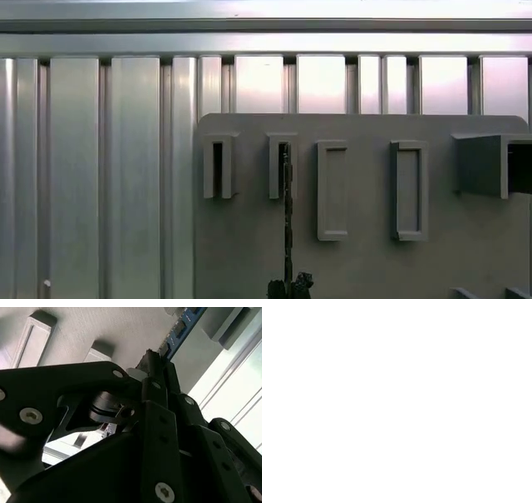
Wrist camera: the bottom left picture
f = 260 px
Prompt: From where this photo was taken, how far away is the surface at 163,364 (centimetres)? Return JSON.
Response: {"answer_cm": 15.0}

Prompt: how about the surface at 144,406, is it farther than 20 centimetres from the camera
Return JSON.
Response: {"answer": false}

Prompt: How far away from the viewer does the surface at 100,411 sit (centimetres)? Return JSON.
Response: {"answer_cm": 11.3}

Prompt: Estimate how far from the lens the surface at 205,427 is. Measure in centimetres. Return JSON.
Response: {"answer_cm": 10.5}

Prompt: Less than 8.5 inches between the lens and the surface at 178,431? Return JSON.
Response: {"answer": true}

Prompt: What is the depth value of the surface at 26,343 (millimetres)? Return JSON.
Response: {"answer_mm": 185}

